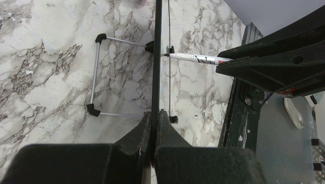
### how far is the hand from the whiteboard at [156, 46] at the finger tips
6.0cm

